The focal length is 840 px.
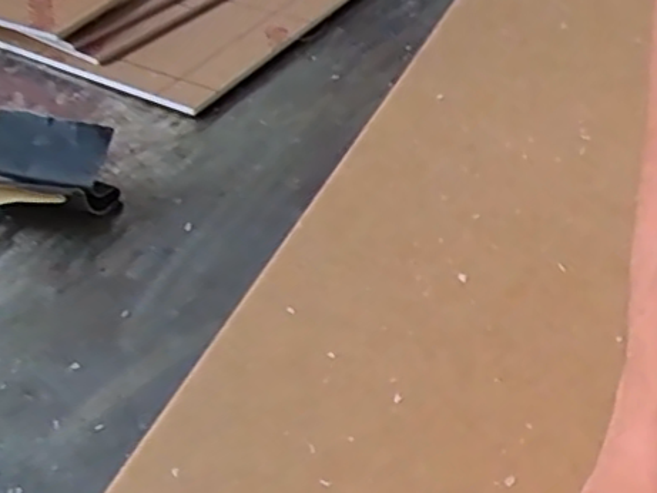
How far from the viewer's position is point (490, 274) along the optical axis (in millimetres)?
379

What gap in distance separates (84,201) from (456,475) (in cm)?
21.9

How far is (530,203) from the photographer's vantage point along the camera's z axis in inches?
16.33

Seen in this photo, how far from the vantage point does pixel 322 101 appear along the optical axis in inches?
19.59

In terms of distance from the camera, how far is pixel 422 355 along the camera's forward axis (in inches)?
13.57

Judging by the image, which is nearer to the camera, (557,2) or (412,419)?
(412,419)

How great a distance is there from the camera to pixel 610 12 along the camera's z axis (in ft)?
1.921

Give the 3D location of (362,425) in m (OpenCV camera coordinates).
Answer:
(0.013, 0.068, 0.319)

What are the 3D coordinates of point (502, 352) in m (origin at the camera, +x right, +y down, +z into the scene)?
(0.071, 0.044, 0.345)

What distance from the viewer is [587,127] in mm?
464

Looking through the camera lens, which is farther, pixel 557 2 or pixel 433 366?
pixel 557 2

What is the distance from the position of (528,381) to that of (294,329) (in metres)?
0.098

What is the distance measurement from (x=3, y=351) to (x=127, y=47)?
24.5 cm

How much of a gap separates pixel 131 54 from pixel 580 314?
1.050ft

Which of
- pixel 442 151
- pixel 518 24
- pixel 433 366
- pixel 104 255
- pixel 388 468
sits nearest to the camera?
pixel 388 468

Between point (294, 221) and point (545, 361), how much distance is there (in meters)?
0.140

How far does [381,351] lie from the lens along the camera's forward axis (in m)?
0.346

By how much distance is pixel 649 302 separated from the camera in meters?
0.233

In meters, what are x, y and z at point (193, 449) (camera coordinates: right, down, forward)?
(-0.050, 0.075, 0.311)

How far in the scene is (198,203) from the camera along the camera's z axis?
42.8 cm

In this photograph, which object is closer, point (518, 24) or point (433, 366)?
point (433, 366)

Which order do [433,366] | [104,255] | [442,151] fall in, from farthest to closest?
[442,151] > [104,255] > [433,366]

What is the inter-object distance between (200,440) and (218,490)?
0.90 inches
